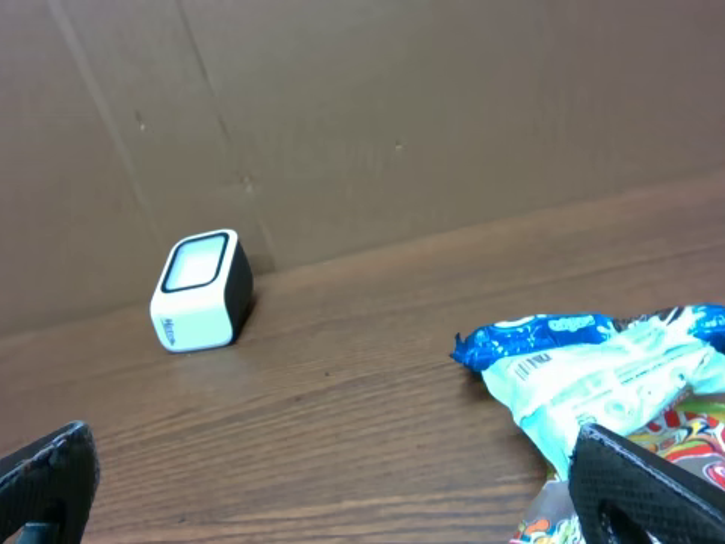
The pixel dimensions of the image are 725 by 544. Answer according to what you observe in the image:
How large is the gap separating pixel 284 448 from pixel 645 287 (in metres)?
0.319

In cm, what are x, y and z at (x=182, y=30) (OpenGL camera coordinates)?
(-20.1, 26.9, -53.0)

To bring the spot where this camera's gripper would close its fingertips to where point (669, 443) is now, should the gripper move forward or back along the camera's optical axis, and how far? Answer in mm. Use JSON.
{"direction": "forward", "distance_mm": 156}

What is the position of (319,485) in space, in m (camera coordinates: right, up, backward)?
(-0.029, -0.140, -0.320)

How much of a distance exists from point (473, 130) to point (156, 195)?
15.79 inches

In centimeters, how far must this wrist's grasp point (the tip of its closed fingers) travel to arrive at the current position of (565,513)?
17.6

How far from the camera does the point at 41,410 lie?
492 millimetres

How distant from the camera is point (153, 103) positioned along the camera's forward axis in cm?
56.4

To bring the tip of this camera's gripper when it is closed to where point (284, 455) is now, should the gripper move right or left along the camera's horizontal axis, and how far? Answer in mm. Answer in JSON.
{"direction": "left", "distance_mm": 50}

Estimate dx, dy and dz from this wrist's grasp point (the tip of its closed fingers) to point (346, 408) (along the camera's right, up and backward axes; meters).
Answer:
(-0.006, -0.071, -0.284)

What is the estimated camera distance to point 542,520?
0.728 feet

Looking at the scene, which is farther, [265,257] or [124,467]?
[265,257]

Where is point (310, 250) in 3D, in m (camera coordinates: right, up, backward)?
(-0.069, 0.029, -0.643)

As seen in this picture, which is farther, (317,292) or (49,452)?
(317,292)

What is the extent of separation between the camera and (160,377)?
488 mm

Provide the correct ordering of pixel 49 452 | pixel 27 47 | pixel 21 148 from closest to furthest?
pixel 49 452
pixel 27 47
pixel 21 148

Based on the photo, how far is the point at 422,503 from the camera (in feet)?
0.952

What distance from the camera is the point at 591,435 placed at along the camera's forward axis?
0.091 m

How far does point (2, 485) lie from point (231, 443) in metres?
0.330

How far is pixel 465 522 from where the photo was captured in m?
0.274

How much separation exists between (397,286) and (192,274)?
0.729 ft

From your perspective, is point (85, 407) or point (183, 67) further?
point (183, 67)

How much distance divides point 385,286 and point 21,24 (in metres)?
0.507

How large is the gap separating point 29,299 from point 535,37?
753 mm

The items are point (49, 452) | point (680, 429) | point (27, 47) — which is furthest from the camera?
point (27, 47)

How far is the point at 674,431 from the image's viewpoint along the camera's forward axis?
0.857 feet

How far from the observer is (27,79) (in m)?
0.553
